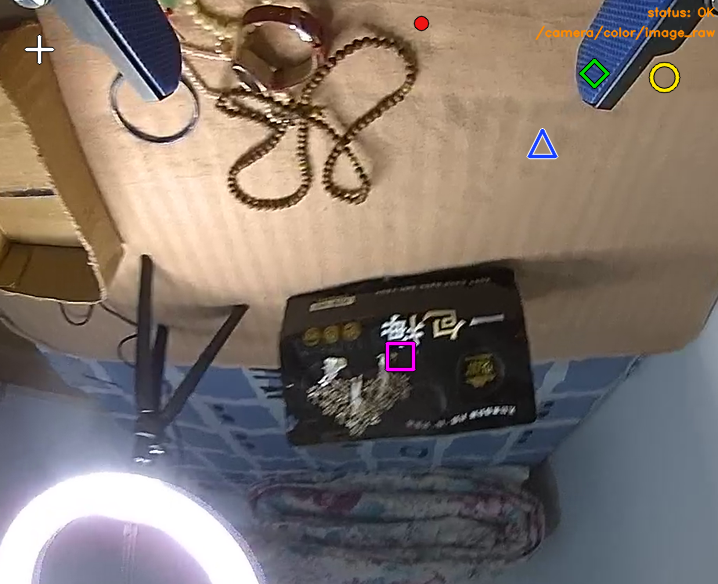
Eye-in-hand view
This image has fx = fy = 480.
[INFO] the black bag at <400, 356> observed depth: 443 mm
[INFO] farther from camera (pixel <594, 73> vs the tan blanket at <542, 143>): the tan blanket at <542, 143>
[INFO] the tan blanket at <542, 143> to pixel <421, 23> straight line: 135 mm
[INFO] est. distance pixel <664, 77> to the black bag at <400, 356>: 326 mm
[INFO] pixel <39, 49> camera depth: 252 mm
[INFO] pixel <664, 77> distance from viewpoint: 270 mm
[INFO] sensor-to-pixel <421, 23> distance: 260 mm
